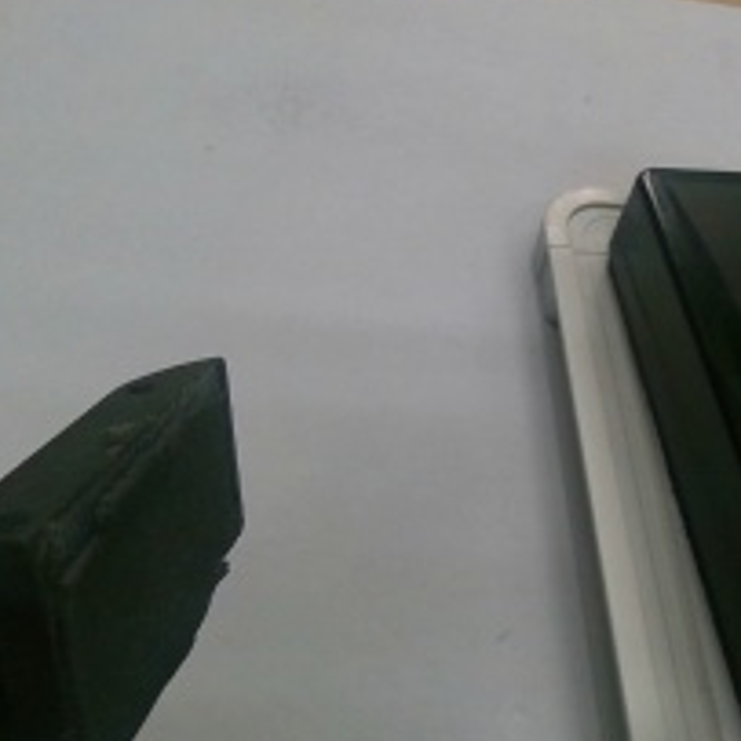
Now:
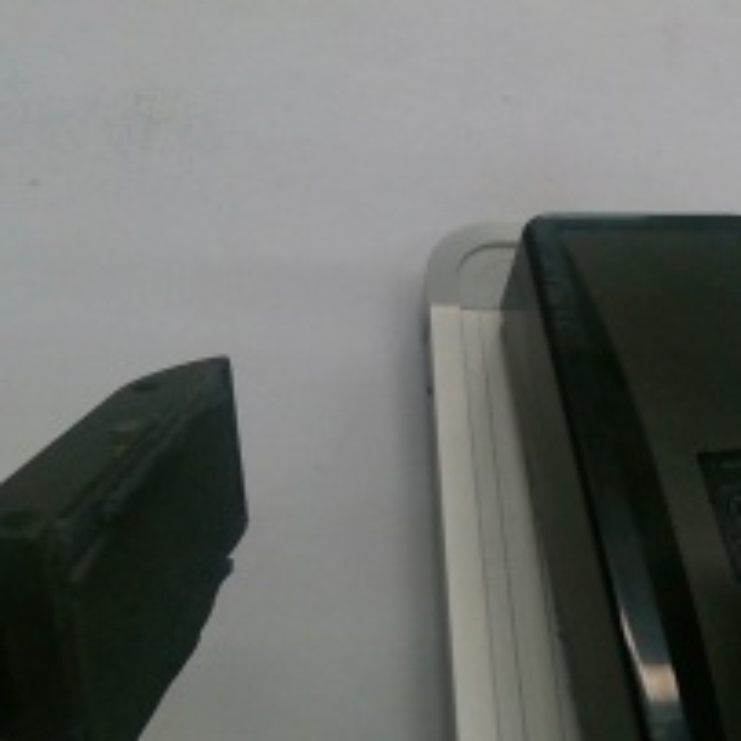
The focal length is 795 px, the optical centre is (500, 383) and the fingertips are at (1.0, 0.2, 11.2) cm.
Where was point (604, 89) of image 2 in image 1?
[668, 93]
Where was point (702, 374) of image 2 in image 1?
out of view
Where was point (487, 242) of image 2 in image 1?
[588, 203]
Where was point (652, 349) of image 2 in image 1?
out of view
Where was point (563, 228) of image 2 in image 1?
[668, 177]
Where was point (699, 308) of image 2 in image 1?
out of view
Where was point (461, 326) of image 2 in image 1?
[576, 266]
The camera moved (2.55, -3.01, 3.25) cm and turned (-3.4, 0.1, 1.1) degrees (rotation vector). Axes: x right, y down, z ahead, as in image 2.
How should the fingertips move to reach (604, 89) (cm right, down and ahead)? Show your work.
Same point in image 1: (668, 93)
Lens distortion: small
Without the rotation = (668, 93) rotated by (3.4, -0.1, -1.1) degrees = (664, 35)
Shift in x = 664 - 604 = 60 px
Pixels from centre = 664 - 500 = 164 px
Depth = (focal length * move right - pixels from centre * move ahead) / shift = (795 * 2.55 - 164 * 3.25) / 60 = (2027.25 - 533) / 60 = 1494.25 / 60 = 24.9 cm
Right of the camera = (x - centre x) * depth / focal length = (604 - 500) * 24.9 / 795 = 3.3 cm
Down from the camera = (y - centre y) * depth / focal length = (89 - 383) * 24.9 / 795 = -9.2 cm
From the fingertips = (right, down, depth) - fingertips = (3.3, -9.2, 24.9) - (1.0, 0.2, 11.2) = (2.3, -9.4, 13.7) cm
Between the fingers? no
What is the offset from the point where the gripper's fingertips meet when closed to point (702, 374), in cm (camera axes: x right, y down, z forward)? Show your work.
Same point in image 1: out of view, so can't triangulate
Depth by eye ~ 13.4 cm
Right of the camera = (x - centre x) * depth / focal length = (702 - 500) * 13.4 / 795 = 3.4 cm
Down from the camera = (y - centre y) * depth / focal length = (374 - 383) * 13.4 / 795 = -0.2 cm
From the fingertips = (right, down, depth) - fingertips = (3.4, -0.2, 13.4) - (1.0, 0.2, 11.2) = (2.4, -0.4, 2.2) cm
Between the fingers? no
